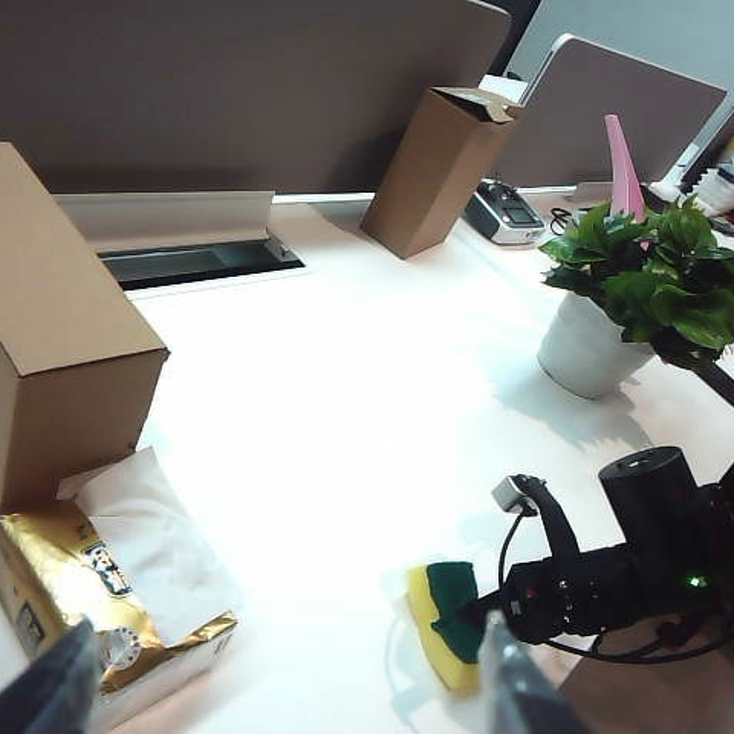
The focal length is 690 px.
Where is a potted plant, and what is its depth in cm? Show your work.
Pixel: (650, 292)
Opposite edges: (629, 214), (665, 361)
Size in the image = √((665 − 629)² + (361 − 214)²) = 151 px
Real size ≈ 20.2 cm
Distance from the camera = focal length × real size / size in the image = 690 × 20.2 / 151 = 92.3 cm
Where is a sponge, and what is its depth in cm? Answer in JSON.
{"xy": [444, 627], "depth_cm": 56.2}
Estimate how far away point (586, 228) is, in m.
0.919
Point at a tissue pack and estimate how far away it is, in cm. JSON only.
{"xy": [100, 604], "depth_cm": 41.0}
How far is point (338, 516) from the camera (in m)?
0.633
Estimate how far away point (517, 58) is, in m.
4.205
